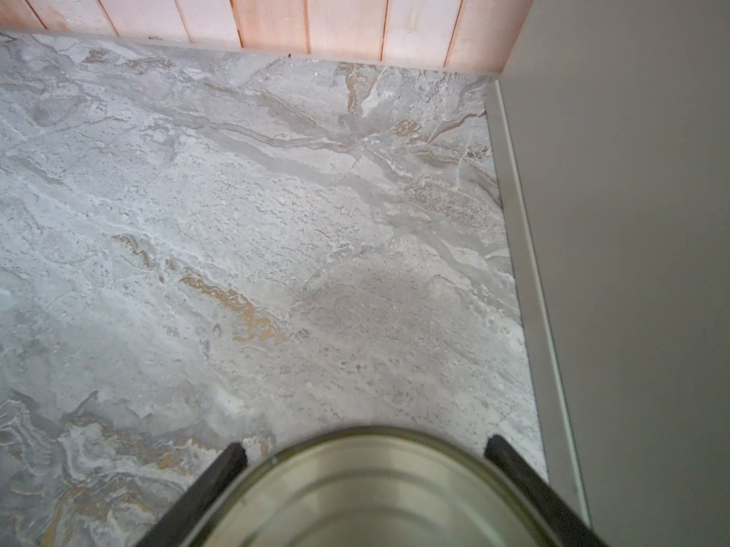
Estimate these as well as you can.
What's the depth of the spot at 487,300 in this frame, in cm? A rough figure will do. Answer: 19 cm or so.
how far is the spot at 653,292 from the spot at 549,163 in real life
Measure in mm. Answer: Best guess: 91 mm.
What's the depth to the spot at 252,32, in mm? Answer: The depth is 297 mm.
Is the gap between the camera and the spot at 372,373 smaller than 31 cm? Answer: yes
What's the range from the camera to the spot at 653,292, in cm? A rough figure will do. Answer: Maybe 11 cm.
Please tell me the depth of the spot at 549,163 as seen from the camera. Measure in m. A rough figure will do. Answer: Somewhere near 0.17 m.
